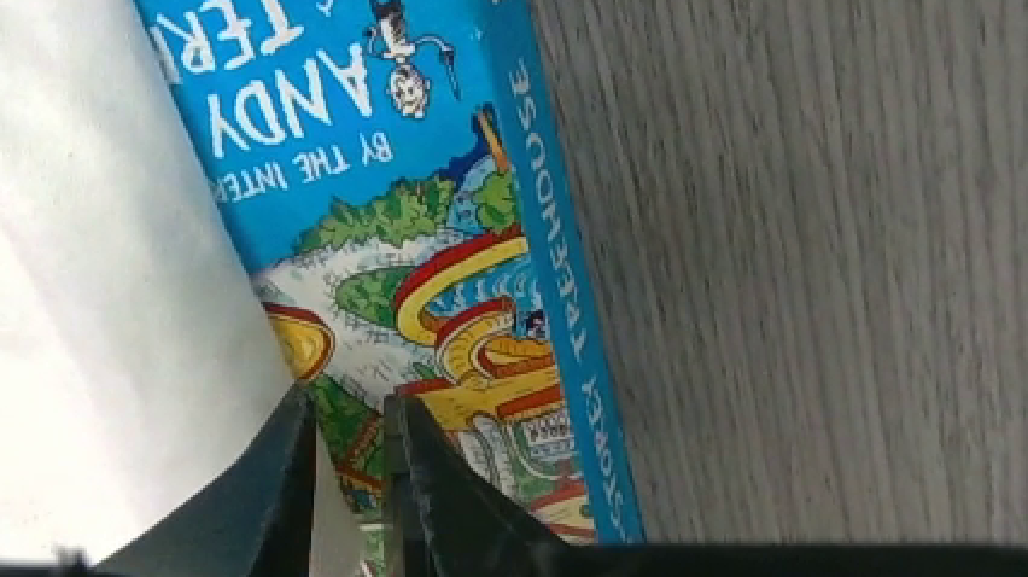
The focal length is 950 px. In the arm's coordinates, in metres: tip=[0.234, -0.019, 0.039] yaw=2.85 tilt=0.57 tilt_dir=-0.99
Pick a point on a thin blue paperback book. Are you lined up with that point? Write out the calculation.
Thin blue paperback book: at (401, 162)
Spot straight below the gripper: (377, 379)
Error right in the image ~ 0.003 m
Error up in the image ~ 0.038 m
Image right, in the arm's axes = (cos(yaw), sin(yaw)) = (cos(2.85), sin(2.85)) = (-0.958, 0.287)
Image up, in the arm's axes = (-sin(yaw), cos(yaw)) = (-0.287, -0.958)
Move = error right * image right + error up * image up = 0.003 * (-0.958, 0.287) + 0.038 * (-0.287, -0.958) = (-0.014, -0.036) m
Target = tip + move = (0.234, -0.019) + (-0.014, -0.036) = (0.220, -0.055) m
Distance to move = sqrt((-0.014)**2 + (-0.036)**2) = 0.039 m
Lined up (within 0.02 m)? 0.039 >= 0.02, so no
